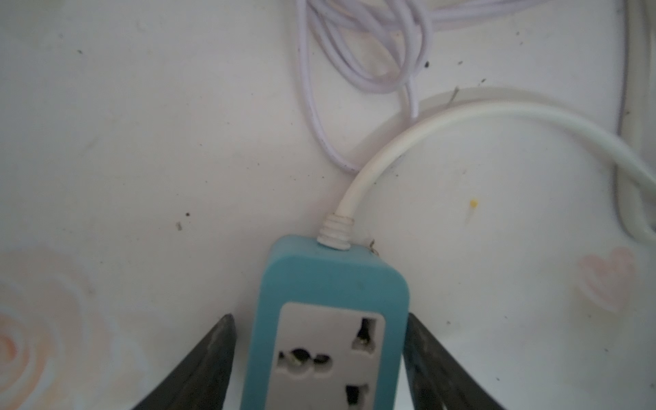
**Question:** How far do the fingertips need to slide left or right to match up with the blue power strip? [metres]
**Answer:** 0.003 left

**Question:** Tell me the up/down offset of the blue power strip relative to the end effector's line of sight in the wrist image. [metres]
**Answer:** 0.034 up

